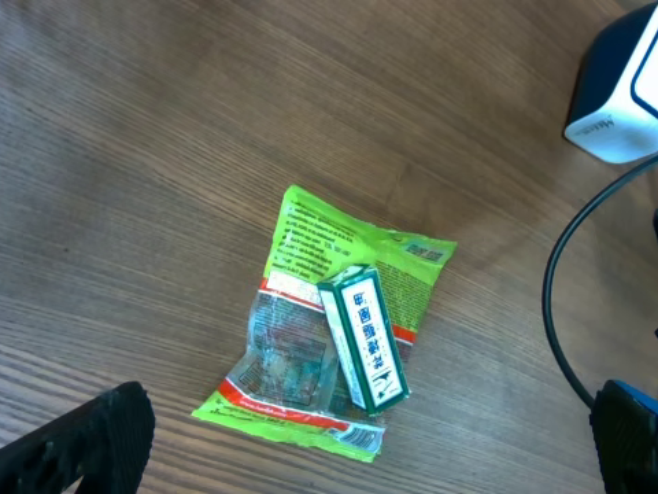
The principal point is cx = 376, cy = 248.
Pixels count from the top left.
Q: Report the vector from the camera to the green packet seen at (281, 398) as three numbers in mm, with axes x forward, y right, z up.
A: (282, -59, -95)
